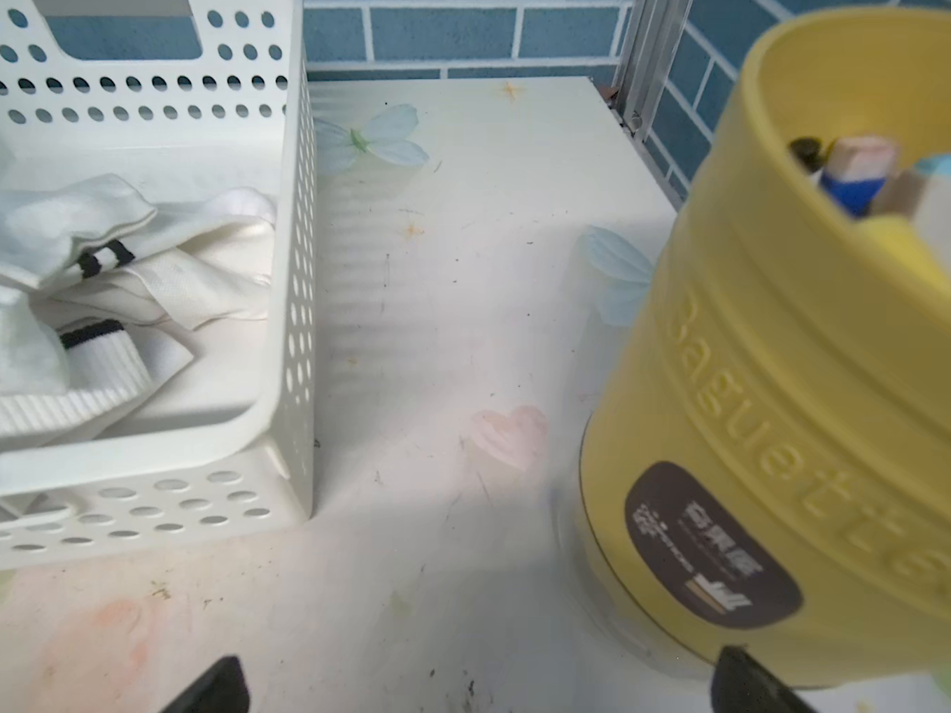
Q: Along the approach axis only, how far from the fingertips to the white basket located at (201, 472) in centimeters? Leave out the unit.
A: 3.7
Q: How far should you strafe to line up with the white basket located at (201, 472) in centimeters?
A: left 6.9
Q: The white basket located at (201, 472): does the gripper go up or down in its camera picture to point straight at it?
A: up
